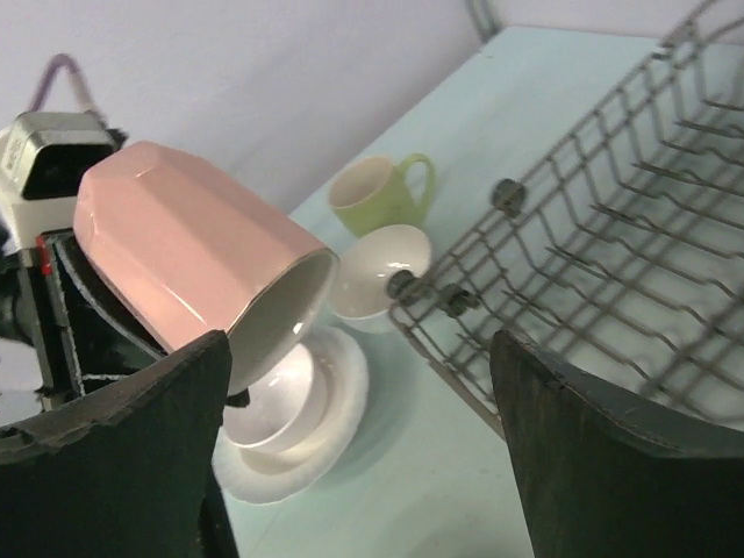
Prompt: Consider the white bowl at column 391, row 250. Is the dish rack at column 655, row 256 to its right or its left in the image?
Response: right

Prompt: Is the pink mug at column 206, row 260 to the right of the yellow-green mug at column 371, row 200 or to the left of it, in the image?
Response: left

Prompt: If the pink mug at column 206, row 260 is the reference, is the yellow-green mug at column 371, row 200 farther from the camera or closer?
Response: farther

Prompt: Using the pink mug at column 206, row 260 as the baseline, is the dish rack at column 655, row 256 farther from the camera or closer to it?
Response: farther

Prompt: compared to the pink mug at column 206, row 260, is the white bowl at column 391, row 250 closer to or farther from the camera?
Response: farther

